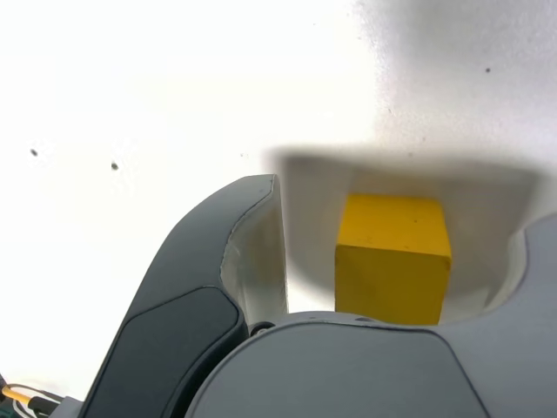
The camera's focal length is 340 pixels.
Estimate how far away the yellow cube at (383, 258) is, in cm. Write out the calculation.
Real size ~ 3.8 cm
Edge pixels: (335, 255), (450, 263)
Apparent size = sqrt((450 - 335)**2 + (263 - 255)**2) = 115 px
Depth = focal length * real size / apparent size = 340 * 3.8 / 115 = 11.2 cm
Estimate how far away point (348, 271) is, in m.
0.122
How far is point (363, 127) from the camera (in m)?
0.139
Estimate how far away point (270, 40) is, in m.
0.132
